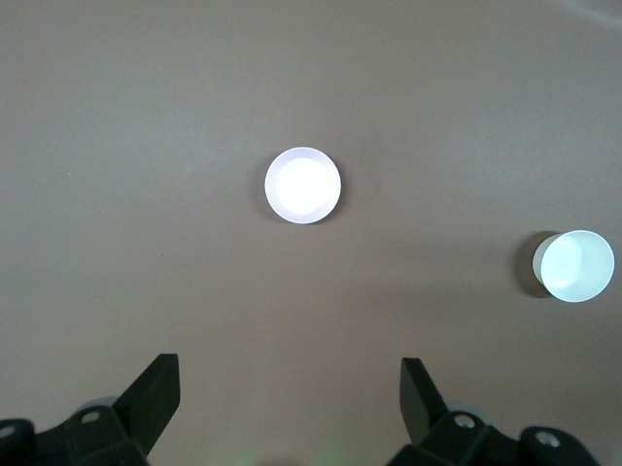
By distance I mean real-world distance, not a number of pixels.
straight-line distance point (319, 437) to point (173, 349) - 30.5cm
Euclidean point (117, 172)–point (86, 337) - 29.7cm
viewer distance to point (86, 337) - 66.1cm
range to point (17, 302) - 65.6cm
